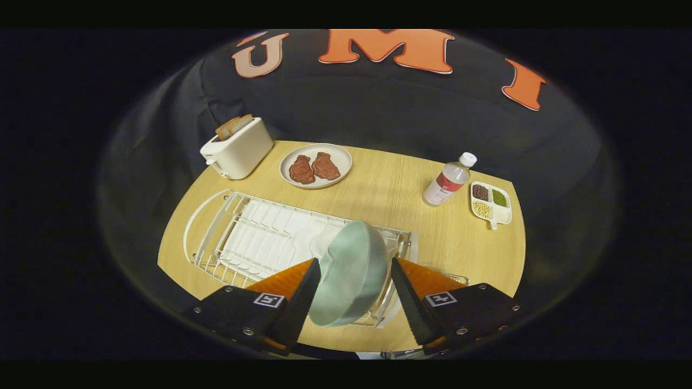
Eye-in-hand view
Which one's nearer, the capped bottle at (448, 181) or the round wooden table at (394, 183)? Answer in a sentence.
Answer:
From the camera's viewpoint, the closer of the capped bottle at (448, 181) and the round wooden table at (394, 183) is the capped bottle.
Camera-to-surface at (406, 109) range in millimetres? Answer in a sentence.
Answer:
In this image, the depth of the surface at (406, 109) is roughly 409 mm.
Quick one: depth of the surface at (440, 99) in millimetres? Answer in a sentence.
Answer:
The surface at (440, 99) lies at roughly 342 mm from the camera.
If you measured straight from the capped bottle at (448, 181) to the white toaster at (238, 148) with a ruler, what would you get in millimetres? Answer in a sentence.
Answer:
Measured point to point, the capped bottle at (448, 181) and the white toaster at (238, 148) are 508 mm apart.
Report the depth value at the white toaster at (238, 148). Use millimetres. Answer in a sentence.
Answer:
By my estimate, the white toaster at (238, 148) is 381 mm from the camera.
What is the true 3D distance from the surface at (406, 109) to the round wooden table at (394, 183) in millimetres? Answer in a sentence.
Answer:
The surface at (406, 109) and the round wooden table at (394, 183) sit about 243 mm from each other.
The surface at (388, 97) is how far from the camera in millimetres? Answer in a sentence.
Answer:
The scene depth at the surface at (388, 97) is 391 mm.
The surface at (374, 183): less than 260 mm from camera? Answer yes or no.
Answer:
No
